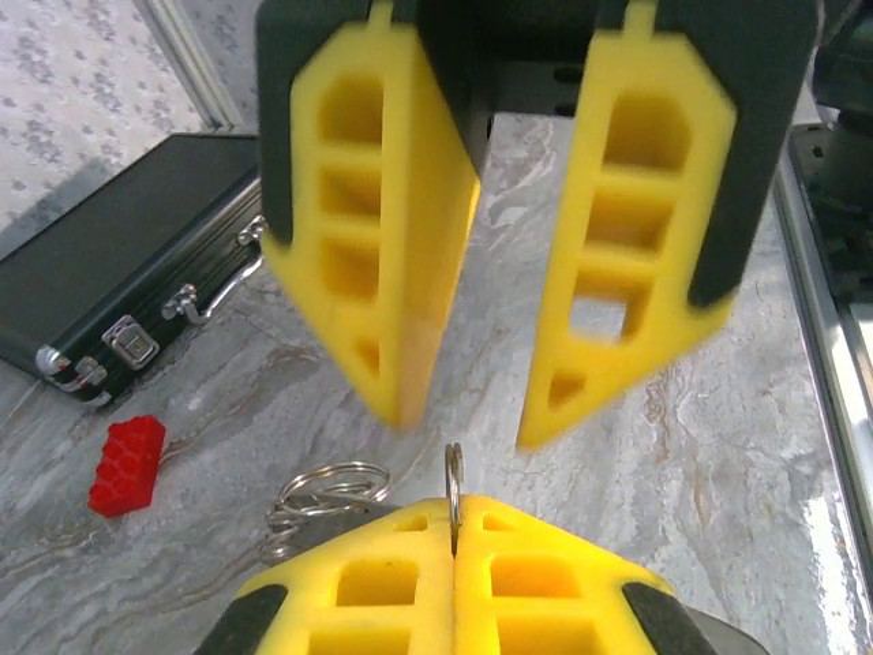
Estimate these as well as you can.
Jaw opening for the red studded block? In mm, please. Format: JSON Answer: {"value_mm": 38}
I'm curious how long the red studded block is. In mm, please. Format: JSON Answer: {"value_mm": 66}
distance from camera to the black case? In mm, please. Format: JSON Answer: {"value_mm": 428}
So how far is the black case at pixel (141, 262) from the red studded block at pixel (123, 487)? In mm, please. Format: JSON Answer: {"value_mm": 182}
